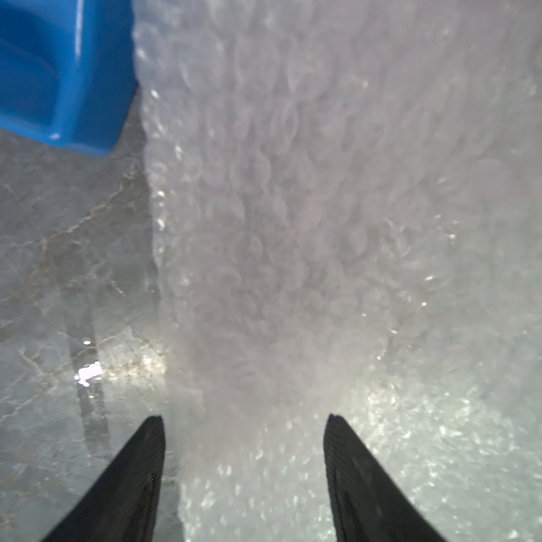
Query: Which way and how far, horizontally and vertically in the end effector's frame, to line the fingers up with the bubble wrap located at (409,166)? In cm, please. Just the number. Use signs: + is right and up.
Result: (5.2, 7.0)
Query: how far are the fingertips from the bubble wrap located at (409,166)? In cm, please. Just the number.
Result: 9.5
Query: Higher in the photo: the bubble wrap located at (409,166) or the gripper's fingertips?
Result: the bubble wrap located at (409,166)
